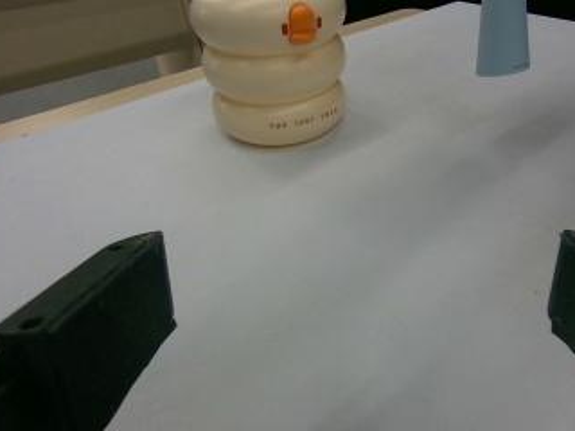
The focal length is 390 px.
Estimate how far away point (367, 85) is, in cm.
37.1
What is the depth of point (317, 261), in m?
0.20
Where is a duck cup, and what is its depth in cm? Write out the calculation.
Position in the image: (277, 74)
Edges: (203, 73), (342, 73)
Size in the image = 342 − 203 = 139 px
Real size ≈ 9.5 cm
Depth = focal length × real size ÷ size in the image = 390 × 9.5 ÷ 139 = 26.7 cm
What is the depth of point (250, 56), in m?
0.25
